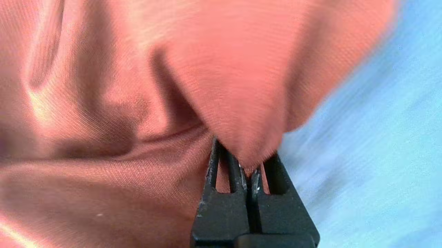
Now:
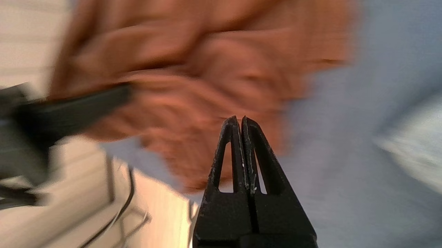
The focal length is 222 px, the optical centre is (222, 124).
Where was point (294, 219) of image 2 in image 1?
on the gripper
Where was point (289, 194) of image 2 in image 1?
on the gripper
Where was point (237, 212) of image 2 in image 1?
on the gripper
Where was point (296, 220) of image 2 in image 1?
on the gripper
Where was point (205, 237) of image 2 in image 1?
on the gripper
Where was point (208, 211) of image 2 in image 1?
on the gripper
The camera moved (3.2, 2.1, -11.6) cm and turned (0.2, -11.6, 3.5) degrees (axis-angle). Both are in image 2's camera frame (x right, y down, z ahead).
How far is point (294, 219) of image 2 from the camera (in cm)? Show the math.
Match in image 1: it moves with the camera, so can't triangulate
Depth by eye ≈ 7.0 cm
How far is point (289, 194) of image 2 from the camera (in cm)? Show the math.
Match in image 1: it moves with the camera, so can't triangulate
Depth by eye ≈ 7.8 cm
